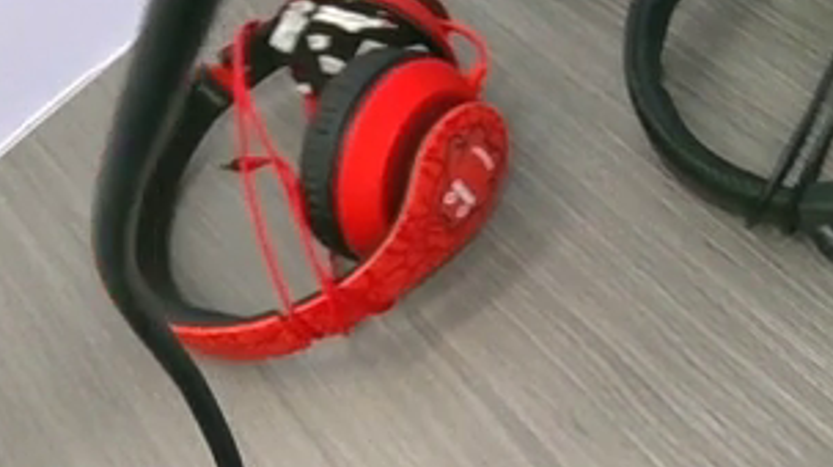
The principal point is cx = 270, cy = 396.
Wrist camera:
Tell me the coordinates of the headphones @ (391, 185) in the camera's frame of reference, where the axes are x forward, y left, z up, in metres.

(0.420, -0.047, 0.082)

camera frame is x forward, y left, z up. where is the earcup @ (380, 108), in metres?

(0.415, -0.042, 0.111)

